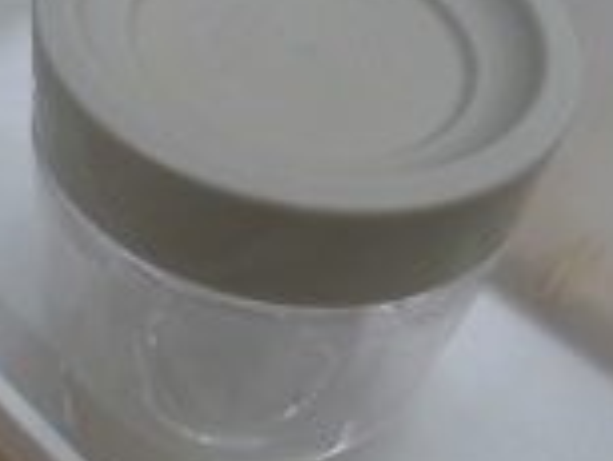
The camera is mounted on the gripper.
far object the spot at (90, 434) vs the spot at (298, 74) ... the spot at (90, 434)
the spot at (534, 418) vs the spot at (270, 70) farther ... the spot at (534, 418)
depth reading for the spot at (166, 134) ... 10.9 cm
